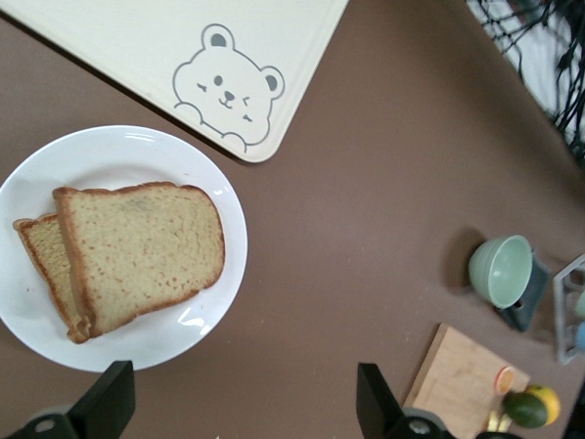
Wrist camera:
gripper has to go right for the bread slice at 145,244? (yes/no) no
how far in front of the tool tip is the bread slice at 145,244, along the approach 16.6 centimetres in the pointing direction.
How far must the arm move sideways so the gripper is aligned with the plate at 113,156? That's 13.0 centimetres to the left.
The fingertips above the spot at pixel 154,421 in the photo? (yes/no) Yes.
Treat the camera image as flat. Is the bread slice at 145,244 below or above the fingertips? In the camera image, the bread slice at 145,244 is above the fingertips.
